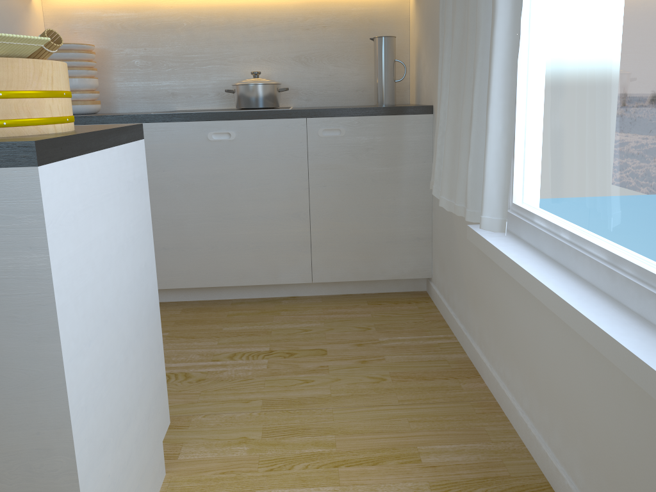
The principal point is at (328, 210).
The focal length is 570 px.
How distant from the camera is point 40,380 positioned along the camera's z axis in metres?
0.95

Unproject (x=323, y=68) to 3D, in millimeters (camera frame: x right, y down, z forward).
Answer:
(-23, -796, 3191)

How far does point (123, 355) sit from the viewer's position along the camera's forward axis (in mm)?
1247

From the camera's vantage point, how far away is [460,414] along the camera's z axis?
5.93ft

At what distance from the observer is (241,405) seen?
1893 mm

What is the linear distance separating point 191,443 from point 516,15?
5.03ft

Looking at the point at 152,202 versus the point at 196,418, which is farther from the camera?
the point at 152,202

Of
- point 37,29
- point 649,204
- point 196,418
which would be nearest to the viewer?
point 649,204

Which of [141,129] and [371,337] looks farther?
[371,337]

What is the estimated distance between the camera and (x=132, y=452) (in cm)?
128

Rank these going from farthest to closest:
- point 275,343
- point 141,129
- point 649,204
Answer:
point 275,343 → point 141,129 → point 649,204

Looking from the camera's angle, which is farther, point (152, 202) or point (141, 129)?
point (152, 202)

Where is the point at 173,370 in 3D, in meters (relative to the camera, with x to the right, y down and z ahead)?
(-0.59, 0.61, 2.15)

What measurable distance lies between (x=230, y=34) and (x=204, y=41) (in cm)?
15

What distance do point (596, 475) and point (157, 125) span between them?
2.19m

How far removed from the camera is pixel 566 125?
60.1 inches

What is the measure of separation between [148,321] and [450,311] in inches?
56.3

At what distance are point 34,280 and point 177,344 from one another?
60.8 inches

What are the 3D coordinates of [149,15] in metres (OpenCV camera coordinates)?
(-0.97, -1.07, 3.10)

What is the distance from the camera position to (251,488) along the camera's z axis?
149cm

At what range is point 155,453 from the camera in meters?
1.47

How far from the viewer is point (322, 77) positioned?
3201 millimetres

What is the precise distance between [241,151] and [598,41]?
1699 millimetres
